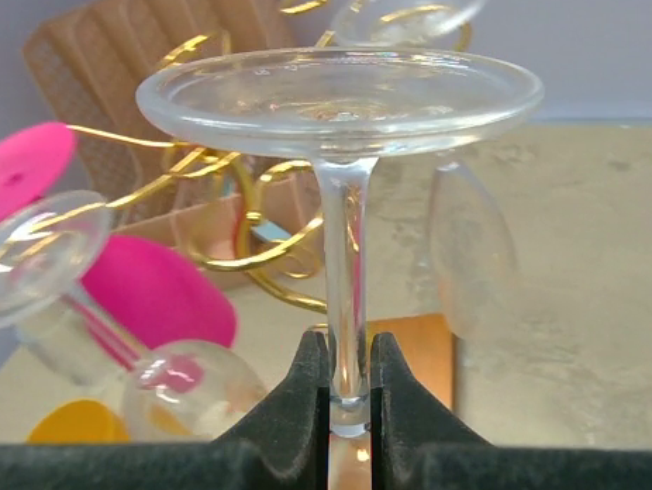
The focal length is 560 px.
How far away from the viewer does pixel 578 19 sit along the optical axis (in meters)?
0.606

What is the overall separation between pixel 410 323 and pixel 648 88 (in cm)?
39.5

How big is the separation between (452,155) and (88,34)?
51.4 centimetres

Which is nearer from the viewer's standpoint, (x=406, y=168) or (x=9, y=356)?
(x=406, y=168)

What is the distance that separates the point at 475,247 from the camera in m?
0.313

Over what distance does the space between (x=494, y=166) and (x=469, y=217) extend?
15.44 inches

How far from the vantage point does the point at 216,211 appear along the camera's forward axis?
0.681 metres

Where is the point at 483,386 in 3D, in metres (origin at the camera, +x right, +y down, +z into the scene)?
(0.140, 0.125, 0.476)

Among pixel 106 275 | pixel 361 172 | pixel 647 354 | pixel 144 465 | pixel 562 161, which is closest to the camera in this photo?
pixel 144 465

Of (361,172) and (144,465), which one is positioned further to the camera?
(361,172)

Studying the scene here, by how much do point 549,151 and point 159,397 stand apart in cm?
54.6

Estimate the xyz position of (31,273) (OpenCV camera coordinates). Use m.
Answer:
(-0.109, 0.011, 0.209)

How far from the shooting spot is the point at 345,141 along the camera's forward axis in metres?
0.098

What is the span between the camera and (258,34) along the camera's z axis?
778 mm

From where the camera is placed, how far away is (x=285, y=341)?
60.3 cm

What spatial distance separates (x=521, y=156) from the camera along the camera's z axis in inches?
25.95

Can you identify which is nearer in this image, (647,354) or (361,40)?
(361,40)

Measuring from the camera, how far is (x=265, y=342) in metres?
0.612

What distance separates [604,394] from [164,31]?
0.704m

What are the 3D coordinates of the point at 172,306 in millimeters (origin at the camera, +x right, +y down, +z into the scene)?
(-92, 37, 336)

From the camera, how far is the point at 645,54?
59.6cm

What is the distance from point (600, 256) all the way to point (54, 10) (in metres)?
0.805

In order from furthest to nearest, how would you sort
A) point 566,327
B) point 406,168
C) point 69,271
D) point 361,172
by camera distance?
point 406,168, point 566,327, point 69,271, point 361,172
